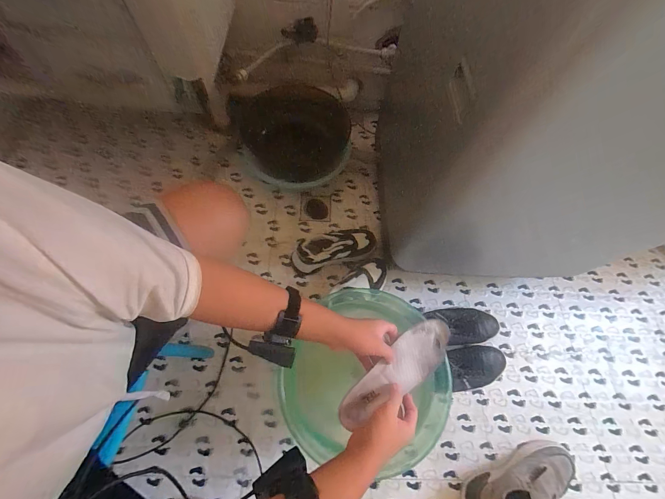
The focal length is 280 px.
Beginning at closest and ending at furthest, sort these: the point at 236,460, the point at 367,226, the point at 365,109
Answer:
the point at 236,460 → the point at 367,226 → the point at 365,109

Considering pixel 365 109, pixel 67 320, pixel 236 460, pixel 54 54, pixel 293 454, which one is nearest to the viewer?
pixel 67 320

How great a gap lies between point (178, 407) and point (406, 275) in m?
0.70

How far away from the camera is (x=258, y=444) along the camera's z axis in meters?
0.68

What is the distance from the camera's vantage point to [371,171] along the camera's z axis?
3.373ft

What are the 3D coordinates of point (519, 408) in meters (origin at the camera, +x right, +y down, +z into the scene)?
(0.497, 0.422, 0.750)

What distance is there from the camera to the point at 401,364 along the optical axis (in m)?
0.50

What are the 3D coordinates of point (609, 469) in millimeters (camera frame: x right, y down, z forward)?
(690, 548, 704)

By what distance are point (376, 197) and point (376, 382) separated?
647 mm

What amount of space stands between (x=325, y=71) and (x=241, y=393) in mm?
997

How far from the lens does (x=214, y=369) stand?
738 mm

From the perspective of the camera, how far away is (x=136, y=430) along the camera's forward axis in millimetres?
653

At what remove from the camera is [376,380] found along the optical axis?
476 millimetres

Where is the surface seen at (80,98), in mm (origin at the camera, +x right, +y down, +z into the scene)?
(-558, -335, 626)

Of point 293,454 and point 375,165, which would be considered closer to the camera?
point 293,454

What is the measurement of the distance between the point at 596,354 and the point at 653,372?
0.16 meters

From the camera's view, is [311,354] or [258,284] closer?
[258,284]

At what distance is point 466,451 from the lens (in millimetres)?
702

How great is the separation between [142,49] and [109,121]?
522mm

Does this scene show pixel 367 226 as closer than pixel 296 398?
No

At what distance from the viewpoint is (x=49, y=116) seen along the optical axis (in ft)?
2.65

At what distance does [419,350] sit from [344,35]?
0.84m

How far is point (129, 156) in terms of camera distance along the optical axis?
936 millimetres
